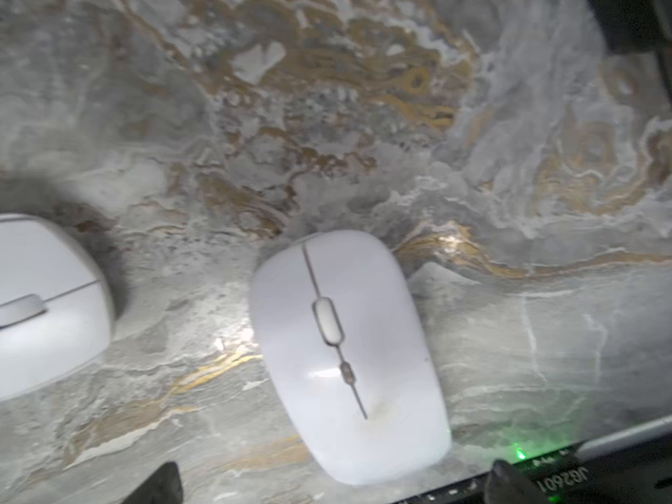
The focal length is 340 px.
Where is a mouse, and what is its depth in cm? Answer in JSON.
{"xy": [337, 327], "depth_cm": 11.0}
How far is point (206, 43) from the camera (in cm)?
10.2
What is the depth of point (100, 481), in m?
0.169
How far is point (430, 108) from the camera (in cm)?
11.0
